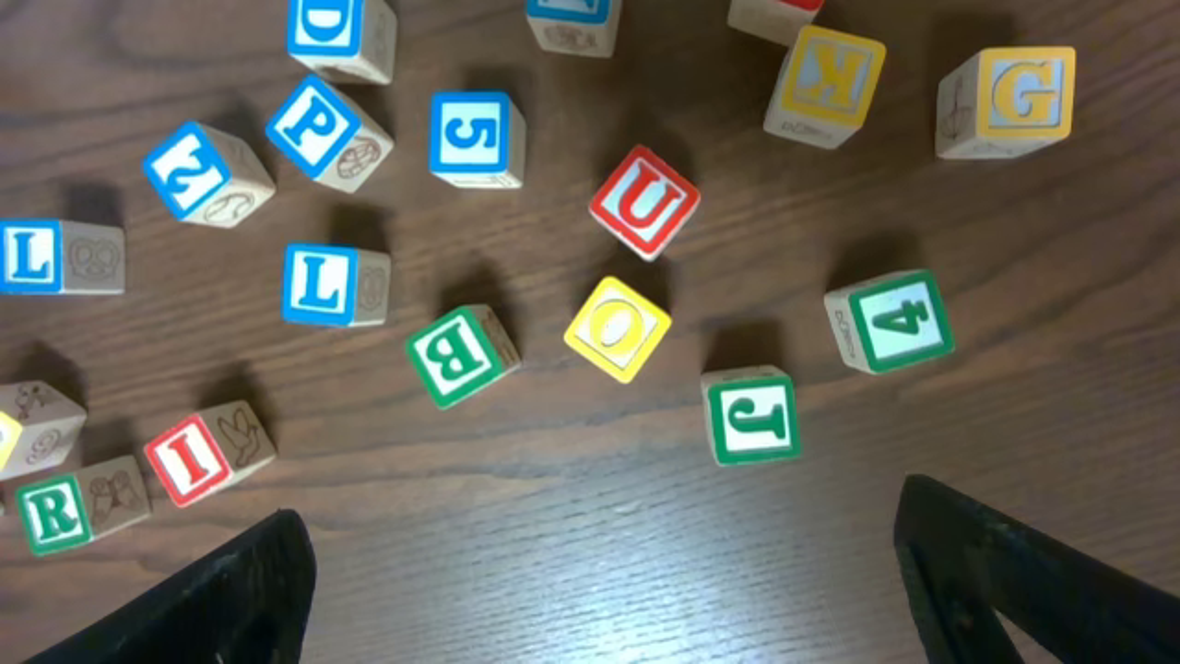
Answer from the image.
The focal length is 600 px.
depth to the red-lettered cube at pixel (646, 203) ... 21.7cm
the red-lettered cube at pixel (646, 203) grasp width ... 3.1cm
